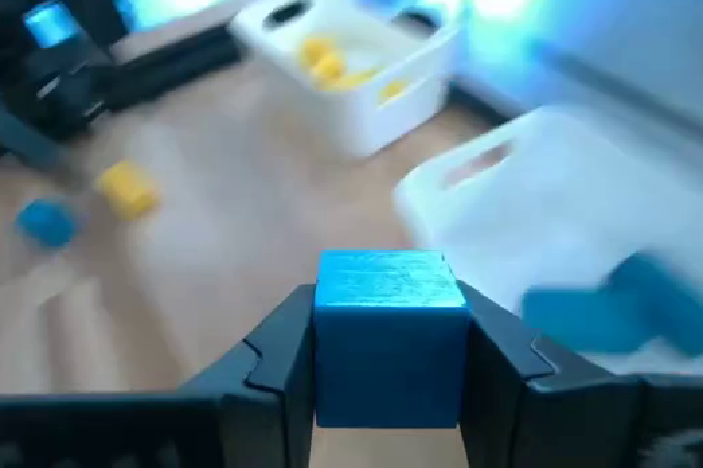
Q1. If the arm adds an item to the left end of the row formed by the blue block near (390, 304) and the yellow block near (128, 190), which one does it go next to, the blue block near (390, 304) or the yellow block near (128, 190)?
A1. the yellow block

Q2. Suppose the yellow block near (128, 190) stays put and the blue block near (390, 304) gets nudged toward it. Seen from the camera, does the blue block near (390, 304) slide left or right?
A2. left

